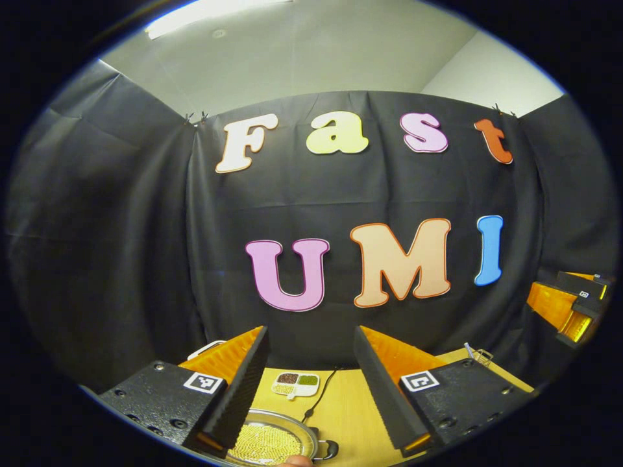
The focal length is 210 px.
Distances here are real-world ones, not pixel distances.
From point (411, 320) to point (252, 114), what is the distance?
4.042 ft

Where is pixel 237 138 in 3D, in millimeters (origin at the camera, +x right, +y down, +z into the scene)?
(-337, -492, 813)

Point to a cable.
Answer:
(308, 414)

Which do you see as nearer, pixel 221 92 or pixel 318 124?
pixel 318 124

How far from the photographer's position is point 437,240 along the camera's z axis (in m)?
0.623

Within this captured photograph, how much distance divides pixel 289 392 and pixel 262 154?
1023 millimetres

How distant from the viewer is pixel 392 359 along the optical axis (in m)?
0.088

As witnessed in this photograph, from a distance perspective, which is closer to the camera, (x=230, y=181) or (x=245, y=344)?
(x=245, y=344)

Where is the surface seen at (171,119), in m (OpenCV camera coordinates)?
(-0.668, -0.626, 0.677)

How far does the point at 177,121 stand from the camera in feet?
2.391

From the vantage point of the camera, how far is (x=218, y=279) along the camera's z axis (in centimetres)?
73.1

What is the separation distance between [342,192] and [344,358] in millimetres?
698

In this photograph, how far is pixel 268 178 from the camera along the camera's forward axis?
75.1cm

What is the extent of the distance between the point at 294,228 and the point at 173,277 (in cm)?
52.0

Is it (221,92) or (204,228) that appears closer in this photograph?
(204,228)

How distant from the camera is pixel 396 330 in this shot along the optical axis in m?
0.622

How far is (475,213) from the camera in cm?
61.4

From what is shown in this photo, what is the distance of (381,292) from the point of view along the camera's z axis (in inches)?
24.91

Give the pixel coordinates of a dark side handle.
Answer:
(331, 449)
